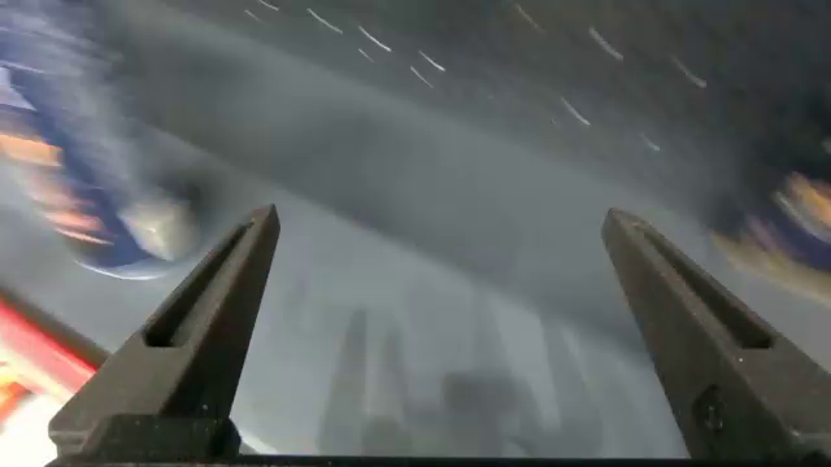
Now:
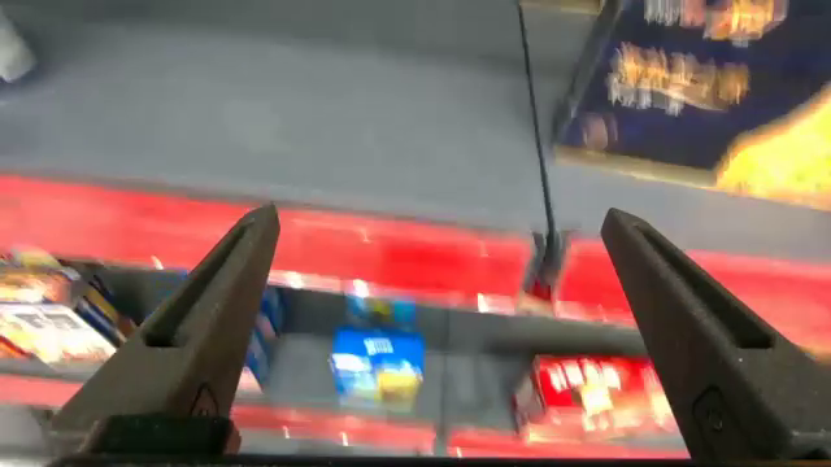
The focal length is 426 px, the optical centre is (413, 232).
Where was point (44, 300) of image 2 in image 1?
hidden
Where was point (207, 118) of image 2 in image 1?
[328, 365]
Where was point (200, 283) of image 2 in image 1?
on the gripper
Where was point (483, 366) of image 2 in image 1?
out of view
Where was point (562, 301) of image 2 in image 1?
out of view
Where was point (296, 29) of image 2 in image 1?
[450, 258]
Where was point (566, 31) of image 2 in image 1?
hidden
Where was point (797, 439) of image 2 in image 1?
on the gripper
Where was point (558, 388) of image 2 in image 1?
out of view
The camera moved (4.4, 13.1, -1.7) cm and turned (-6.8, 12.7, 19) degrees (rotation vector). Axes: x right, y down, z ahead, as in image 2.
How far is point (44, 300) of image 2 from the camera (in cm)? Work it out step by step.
Match in image 1: hidden, so can't triangulate
Estimated depth ≈ 40.2 cm
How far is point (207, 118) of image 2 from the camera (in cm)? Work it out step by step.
Match in image 1: (328, 365)
Lens distortion: small
Corrected for the turn = (328, 365) rotated by (6.8, -12.7, -19) degrees = (273, 354)
Shift in y = 354 - 118 = 236 px
Pixels from centre = 354 - 232 = 122 px
Depth = (focal length × move down - pixels from centre × move ahead) / shift = (426 × 13.1 - 122 × (-1.7)) / 236 = (5580.6 - (-207.4)) / 236 = 5788 / 236 = 24.5 cm
